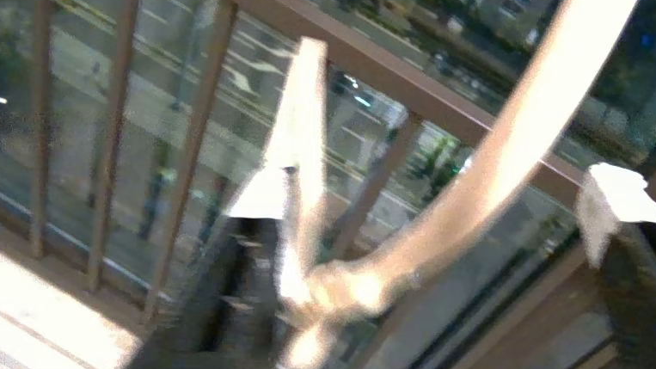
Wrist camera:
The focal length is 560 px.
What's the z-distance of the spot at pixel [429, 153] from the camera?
The spot at pixel [429, 153] sits about 68.6 centimetres away.
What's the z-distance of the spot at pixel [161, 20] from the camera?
The spot at pixel [161, 20] sits about 75.1 centimetres away.
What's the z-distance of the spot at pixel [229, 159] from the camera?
The spot at pixel [229, 159] sits about 84.9 centimetres away.
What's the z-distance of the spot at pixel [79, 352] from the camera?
The spot at pixel [79, 352] sits about 113.8 centimetres away.
